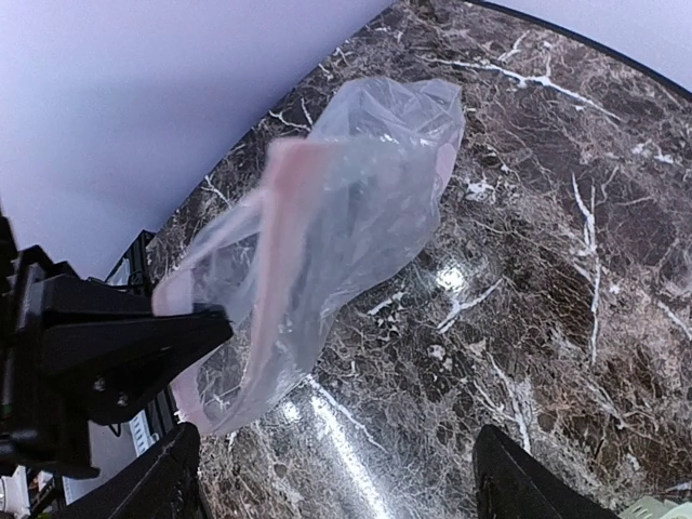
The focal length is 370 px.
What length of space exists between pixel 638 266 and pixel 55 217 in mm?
849

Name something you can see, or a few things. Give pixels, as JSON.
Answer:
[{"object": "bag", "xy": [356, 204]}]

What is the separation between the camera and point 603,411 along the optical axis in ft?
0.694

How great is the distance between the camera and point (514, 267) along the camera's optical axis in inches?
11.55

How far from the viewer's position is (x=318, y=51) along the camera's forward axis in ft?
1.986

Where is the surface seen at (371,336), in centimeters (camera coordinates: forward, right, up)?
(34.2, 3.3, -7.2)

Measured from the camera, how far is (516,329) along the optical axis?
274 mm

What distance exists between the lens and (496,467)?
0.258ft

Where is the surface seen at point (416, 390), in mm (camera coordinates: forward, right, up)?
(299, 69, -112)

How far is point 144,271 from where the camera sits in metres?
0.625

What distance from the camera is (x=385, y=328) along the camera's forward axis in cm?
33.9

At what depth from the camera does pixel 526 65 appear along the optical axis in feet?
1.168

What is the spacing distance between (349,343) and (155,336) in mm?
245

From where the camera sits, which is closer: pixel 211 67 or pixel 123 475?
pixel 123 475

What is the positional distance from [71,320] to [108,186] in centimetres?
58.3

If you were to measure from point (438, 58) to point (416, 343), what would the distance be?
1.201 ft

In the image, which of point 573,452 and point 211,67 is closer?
point 573,452

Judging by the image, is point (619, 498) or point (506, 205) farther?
point (506, 205)
